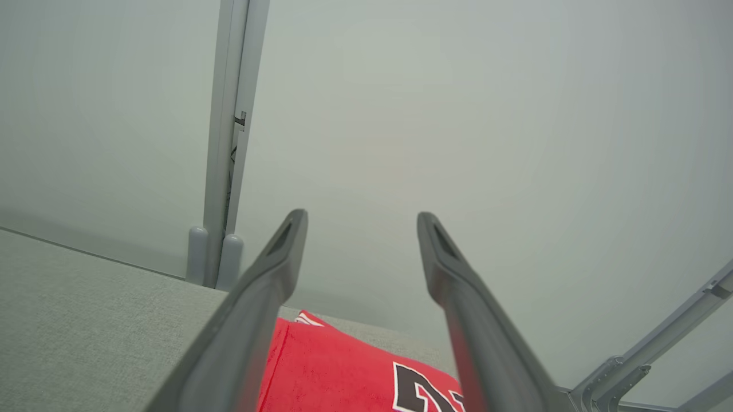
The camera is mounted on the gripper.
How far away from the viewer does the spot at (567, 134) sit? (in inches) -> The camera is 19.4 inches from the spot at (567, 134).
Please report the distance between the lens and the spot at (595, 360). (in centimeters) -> That's 79.4 centimeters.
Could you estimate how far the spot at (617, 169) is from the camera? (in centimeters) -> Depth: 52.2 centimeters.
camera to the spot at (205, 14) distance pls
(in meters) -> Depth: 0.410 meters.
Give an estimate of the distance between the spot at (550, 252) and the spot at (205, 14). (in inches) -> My estimate is 31.1 inches.
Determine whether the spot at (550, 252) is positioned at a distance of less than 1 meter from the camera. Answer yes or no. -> yes
